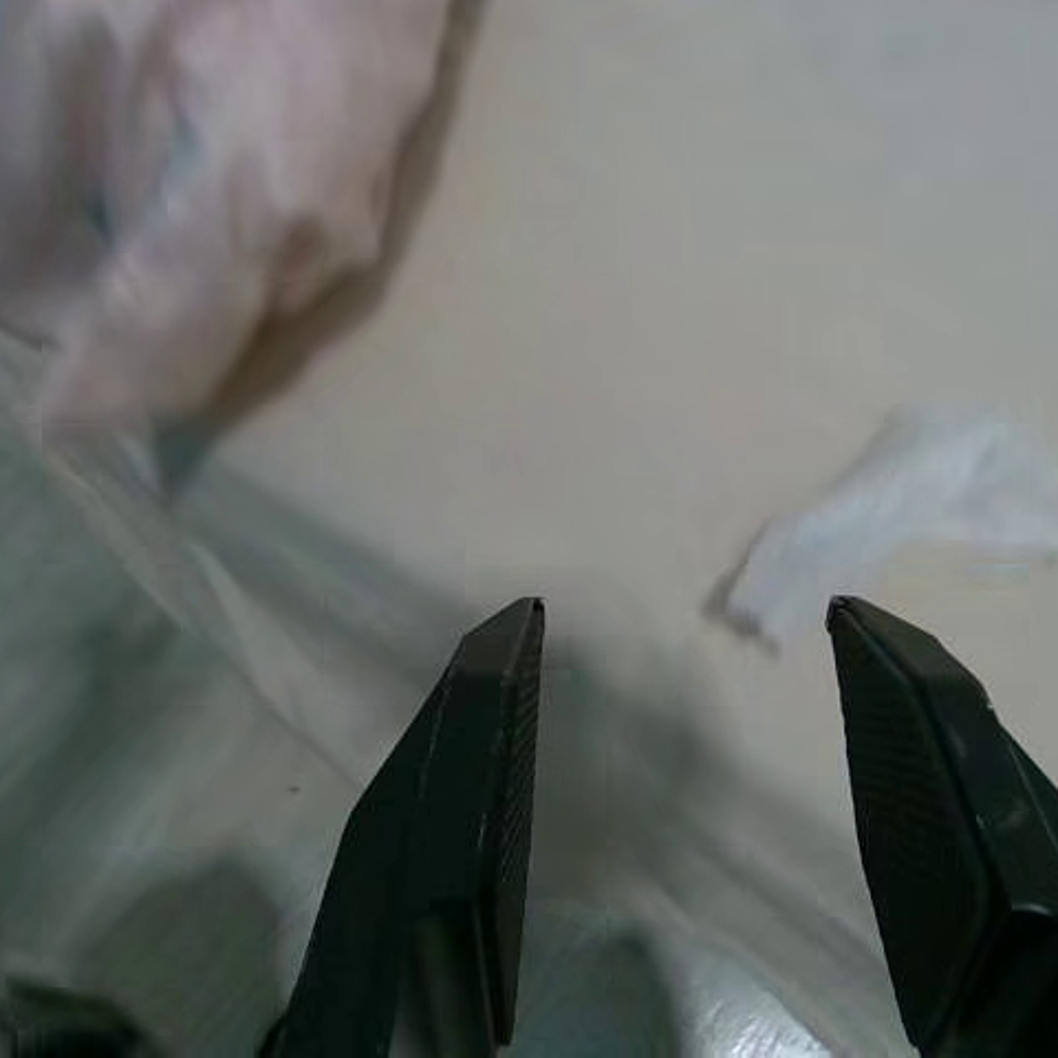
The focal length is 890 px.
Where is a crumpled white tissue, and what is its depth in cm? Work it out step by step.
Pixel: (918, 514)
Opposite edges: (728, 571), (1049, 459)
Size in pixels = sqrt((1049 - 728)^2 + (571 - 459)^2) = 340 px
Real size: about 9.6 cm
Depth = focal length * real size / size in pixels = 890 * 9.6 / 340 = 25.1 cm
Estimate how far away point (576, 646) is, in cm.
24.7
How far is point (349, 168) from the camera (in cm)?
24.6
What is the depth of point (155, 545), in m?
0.367
